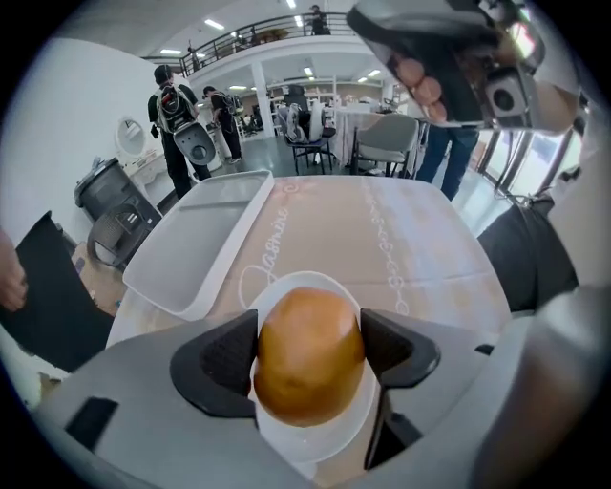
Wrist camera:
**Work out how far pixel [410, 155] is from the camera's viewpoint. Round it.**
~100 centimeters

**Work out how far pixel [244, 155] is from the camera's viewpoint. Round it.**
~278 centimeters

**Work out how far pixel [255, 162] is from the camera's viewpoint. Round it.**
~233 centimeters

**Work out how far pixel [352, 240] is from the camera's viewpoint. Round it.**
~18 centimeters

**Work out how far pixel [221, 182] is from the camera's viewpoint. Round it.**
~29 centimeters

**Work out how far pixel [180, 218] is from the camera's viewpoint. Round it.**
~23 centimeters

